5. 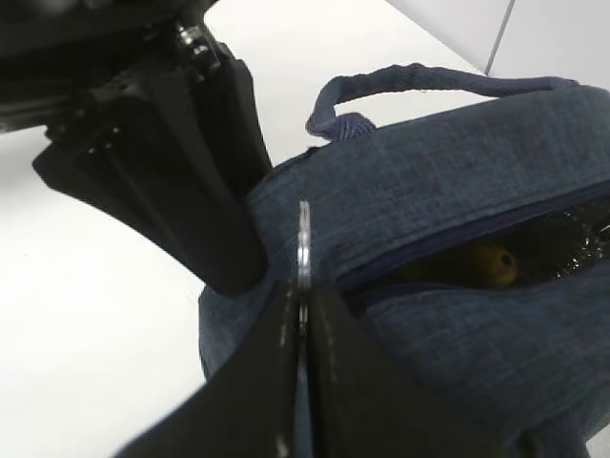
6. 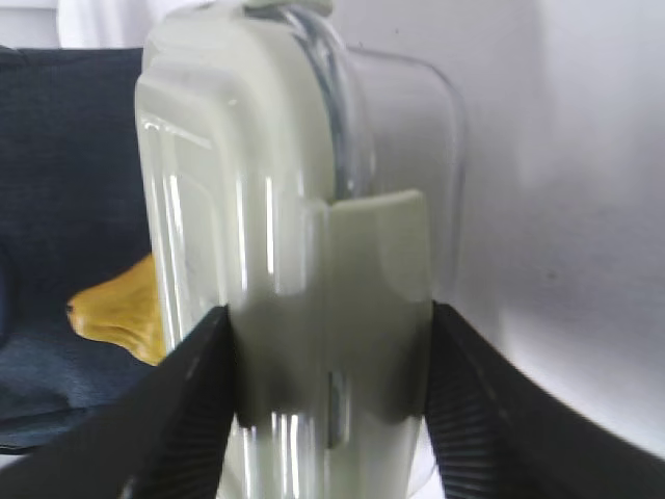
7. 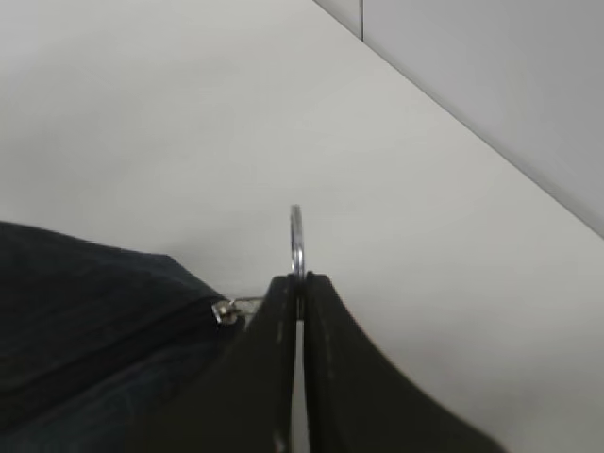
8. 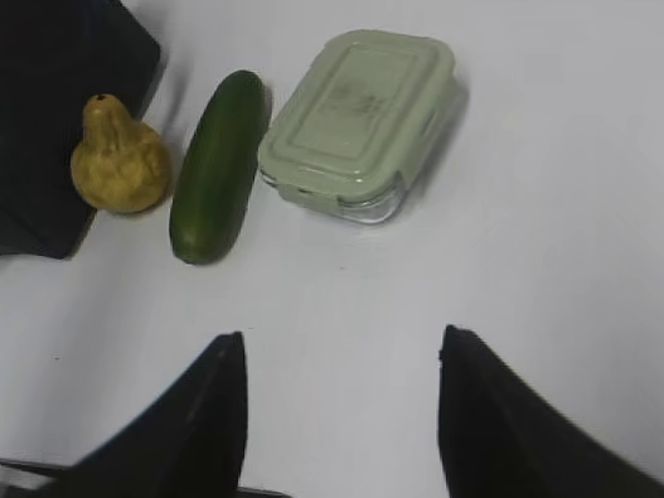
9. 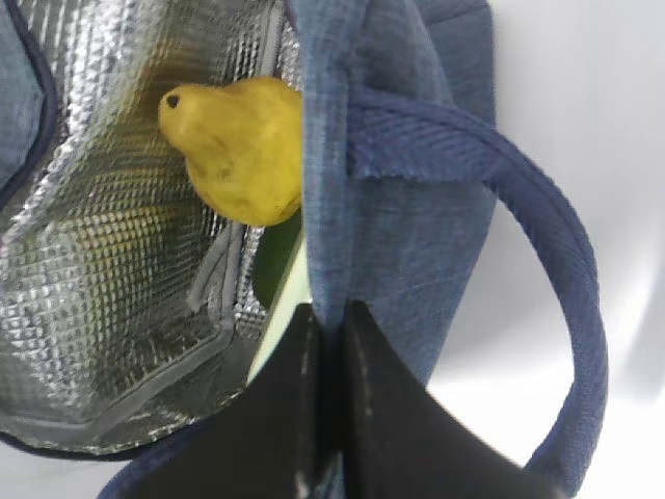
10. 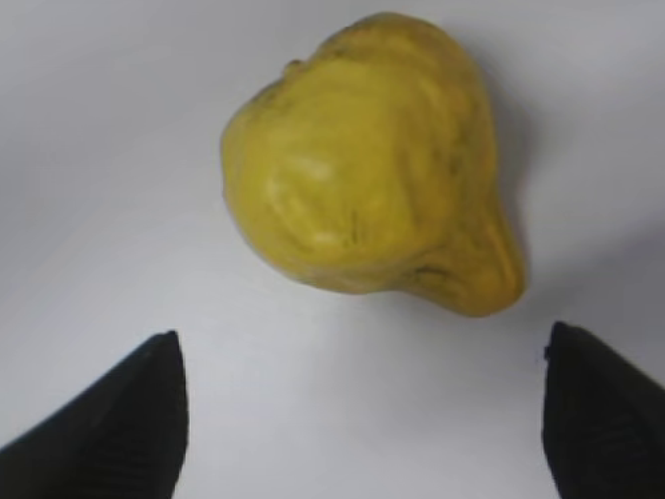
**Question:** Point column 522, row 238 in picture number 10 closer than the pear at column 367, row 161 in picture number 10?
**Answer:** No

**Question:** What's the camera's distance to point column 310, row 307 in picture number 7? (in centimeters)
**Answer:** 9.8 cm

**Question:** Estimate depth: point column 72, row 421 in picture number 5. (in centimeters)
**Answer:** 32.8 cm

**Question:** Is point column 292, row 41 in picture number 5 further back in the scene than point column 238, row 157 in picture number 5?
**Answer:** Yes

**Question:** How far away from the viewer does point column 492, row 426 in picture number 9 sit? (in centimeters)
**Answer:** 24.4 cm

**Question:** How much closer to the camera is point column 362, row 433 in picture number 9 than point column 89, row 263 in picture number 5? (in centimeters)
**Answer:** 33.6 cm

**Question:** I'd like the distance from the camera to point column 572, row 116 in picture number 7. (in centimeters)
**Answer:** 27.0 cm

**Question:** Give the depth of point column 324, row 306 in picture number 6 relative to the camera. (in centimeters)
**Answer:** 8.1 cm

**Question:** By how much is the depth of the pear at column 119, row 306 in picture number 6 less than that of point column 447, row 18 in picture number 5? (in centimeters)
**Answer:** 31.2 cm

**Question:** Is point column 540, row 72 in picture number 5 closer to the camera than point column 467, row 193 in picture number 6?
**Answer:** No

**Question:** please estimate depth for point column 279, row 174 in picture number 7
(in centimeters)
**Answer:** 33.7 cm

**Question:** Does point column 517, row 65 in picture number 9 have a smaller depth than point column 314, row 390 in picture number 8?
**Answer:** Yes

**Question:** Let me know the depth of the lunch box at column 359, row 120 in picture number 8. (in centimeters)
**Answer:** 39.7 cm

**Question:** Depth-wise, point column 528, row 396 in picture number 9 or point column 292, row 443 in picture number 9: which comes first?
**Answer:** Point column 292, row 443 in picture number 9

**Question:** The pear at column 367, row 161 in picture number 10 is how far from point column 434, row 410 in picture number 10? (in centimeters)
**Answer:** 10.7 cm

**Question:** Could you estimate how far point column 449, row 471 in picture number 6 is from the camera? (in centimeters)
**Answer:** 9.6 cm

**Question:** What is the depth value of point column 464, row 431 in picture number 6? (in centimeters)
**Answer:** 8.6 cm

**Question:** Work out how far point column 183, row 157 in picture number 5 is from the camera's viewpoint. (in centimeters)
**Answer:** 13.6 cm

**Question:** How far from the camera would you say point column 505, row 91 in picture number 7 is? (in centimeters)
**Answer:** 30.5 cm

